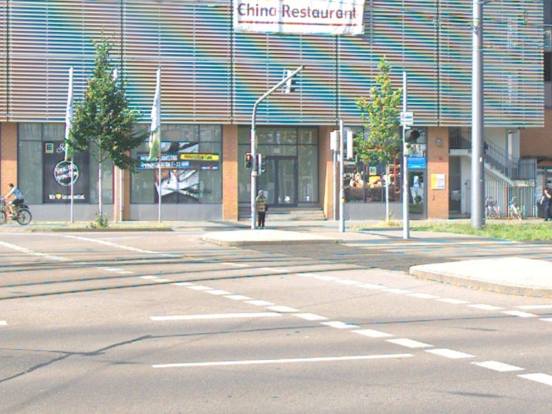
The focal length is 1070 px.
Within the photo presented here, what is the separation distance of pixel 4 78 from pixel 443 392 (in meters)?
46.8

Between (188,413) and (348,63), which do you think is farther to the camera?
(348,63)

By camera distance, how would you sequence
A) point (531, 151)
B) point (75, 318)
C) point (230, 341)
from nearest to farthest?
point (230, 341) → point (75, 318) → point (531, 151)

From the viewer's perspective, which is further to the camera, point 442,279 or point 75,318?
point 442,279

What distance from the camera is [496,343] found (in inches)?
390

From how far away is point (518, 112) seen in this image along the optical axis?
182 ft

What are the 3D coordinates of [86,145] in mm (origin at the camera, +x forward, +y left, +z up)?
(44367, 7796, 2425)

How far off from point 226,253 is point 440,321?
12.6m

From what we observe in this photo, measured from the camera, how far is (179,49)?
5272 centimetres

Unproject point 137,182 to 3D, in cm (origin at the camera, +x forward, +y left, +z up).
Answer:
(5322, 683, 115)

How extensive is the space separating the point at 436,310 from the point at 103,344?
169 inches

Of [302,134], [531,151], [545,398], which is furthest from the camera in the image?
[531,151]

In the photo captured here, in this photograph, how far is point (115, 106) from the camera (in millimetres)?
44487

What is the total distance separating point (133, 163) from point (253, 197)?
205 inches

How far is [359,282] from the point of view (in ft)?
52.0

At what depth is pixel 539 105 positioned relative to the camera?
55629mm

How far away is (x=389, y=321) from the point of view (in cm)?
1155

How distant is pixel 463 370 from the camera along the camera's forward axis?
27.8 ft

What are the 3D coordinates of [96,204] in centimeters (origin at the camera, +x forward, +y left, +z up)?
(5280, 878, 14)

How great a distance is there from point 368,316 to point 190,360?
3.29 metres

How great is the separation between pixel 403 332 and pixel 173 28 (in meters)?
43.9

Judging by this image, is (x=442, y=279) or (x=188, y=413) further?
(x=442, y=279)

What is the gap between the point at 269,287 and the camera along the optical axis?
14904 millimetres
